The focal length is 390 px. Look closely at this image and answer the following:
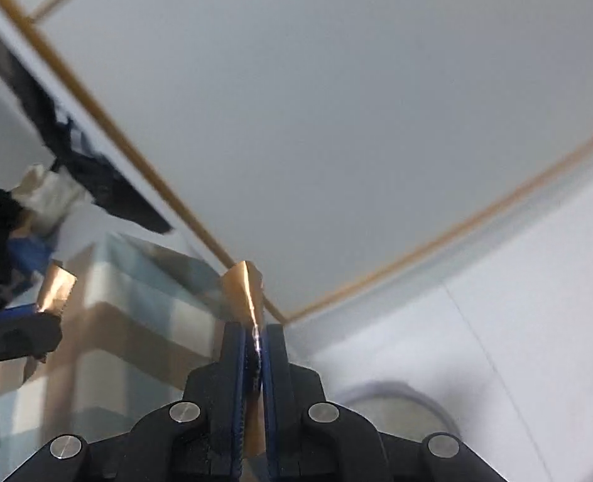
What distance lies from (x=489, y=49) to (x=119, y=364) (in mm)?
535

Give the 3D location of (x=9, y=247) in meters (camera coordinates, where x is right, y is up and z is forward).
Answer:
(-1.123, -0.034, 1.221)

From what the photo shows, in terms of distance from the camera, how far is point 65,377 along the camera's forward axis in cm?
31.6

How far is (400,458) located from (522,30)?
0.501 m

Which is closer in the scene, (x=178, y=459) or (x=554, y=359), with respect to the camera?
(x=178, y=459)

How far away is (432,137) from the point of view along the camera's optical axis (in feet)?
1.472

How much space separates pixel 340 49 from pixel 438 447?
0.364m

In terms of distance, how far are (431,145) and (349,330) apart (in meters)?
0.367

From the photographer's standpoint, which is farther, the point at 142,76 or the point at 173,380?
the point at 173,380

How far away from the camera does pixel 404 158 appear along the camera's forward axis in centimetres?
45.9

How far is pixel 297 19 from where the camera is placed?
0.320 m

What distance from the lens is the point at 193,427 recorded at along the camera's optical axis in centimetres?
7.4

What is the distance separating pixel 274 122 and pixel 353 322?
0.402 m

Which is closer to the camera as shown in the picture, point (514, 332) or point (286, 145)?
point (286, 145)

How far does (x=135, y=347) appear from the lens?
1.220ft

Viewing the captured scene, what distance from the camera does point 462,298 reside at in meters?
0.646

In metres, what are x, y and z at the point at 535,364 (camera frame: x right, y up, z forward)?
(0.387, -0.196, 0.513)

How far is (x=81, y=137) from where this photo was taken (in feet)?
1.409

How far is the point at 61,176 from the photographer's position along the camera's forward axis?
5.315ft

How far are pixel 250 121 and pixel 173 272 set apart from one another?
10.07 inches

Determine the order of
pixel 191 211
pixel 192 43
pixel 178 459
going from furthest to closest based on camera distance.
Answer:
pixel 191 211, pixel 192 43, pixel 178 459

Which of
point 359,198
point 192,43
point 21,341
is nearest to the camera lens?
point 21,341

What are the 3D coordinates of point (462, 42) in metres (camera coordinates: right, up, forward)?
(0.193, 0.220, 0.369)
